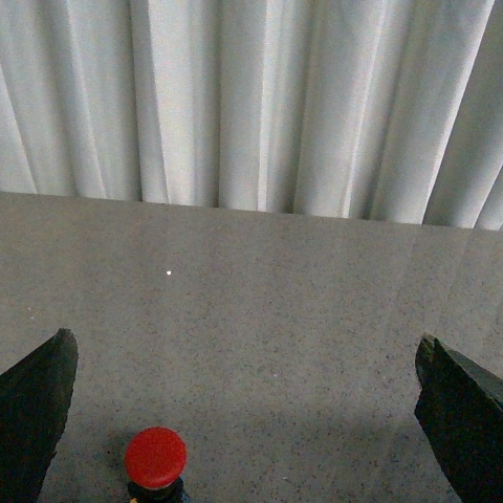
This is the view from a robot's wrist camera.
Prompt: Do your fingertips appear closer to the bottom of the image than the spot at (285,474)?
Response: no

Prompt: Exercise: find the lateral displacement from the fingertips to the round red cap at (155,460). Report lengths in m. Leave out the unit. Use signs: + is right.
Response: -0.039

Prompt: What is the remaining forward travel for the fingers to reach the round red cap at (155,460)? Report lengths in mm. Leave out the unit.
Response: 79

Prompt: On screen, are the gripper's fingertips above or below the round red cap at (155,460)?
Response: above

